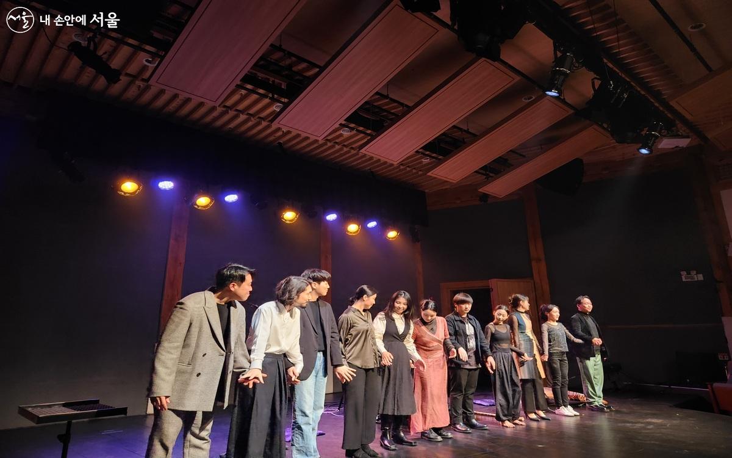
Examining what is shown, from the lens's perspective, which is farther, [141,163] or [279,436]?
[141,163]

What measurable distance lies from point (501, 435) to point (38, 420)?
374 cm

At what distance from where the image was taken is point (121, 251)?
5.72 m

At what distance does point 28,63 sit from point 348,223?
16.5 feet

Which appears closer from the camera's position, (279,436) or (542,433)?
(279,436)

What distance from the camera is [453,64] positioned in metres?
5.27

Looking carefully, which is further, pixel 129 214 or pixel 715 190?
pixel 715 190

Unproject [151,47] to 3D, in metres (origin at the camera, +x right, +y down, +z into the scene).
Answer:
(-2.18, -1.84, 4.41)

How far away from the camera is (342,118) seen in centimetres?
517

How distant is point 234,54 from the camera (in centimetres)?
415

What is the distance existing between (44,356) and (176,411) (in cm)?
370

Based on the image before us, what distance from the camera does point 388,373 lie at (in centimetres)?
392

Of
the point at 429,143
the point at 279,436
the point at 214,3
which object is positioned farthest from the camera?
the point at 429,143

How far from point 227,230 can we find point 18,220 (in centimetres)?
251

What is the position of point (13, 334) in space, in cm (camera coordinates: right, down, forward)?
(-395, 118, 486)

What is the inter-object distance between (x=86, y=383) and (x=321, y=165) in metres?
4.48

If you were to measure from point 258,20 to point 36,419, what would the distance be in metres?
3.32

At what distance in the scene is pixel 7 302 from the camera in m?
4.88

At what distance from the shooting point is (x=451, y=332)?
15.3 ft

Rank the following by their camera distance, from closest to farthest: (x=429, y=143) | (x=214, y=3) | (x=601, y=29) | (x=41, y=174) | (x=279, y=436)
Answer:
(x=279, y=436)
(x=214, y=3)
(x=601, y=29)
(x=41, y=174)
(x=429, y=143)

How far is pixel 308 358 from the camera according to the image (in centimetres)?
320

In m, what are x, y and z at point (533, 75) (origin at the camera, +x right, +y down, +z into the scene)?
(2.14, -1.96, 5.55)

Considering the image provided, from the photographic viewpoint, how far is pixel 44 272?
516 cm
